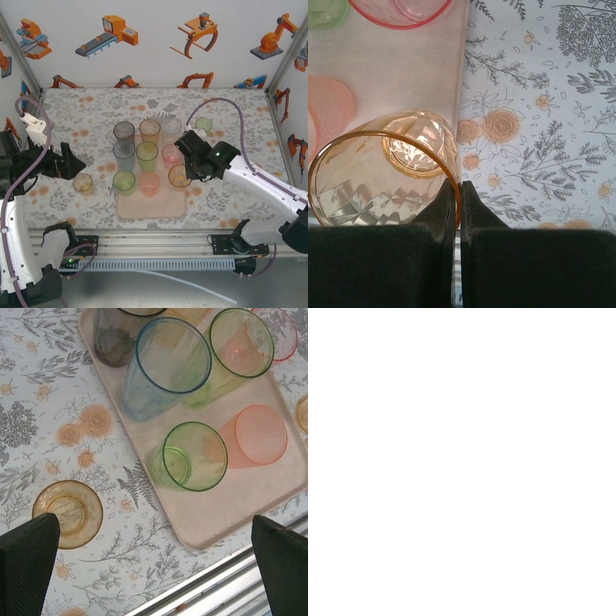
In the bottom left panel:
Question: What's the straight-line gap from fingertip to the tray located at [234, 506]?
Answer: The fingertips are 34.9 centimetres from the tray located at [234, 506].

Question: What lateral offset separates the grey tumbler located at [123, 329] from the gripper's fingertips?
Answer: Best guess: 3.5 centimetres to the left.

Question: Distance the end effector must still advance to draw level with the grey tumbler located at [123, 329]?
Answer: 26.5 centimetres along the approach axis.

